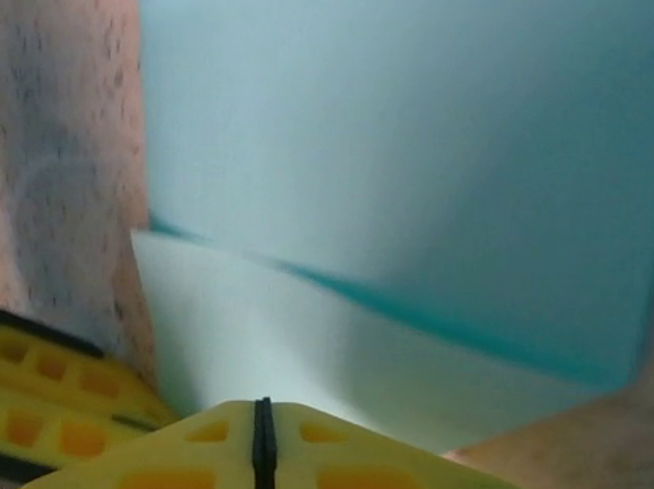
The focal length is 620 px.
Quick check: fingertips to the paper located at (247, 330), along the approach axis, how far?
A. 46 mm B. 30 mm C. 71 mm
B. 30 mm
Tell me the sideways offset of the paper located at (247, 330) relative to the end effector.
3 mm left
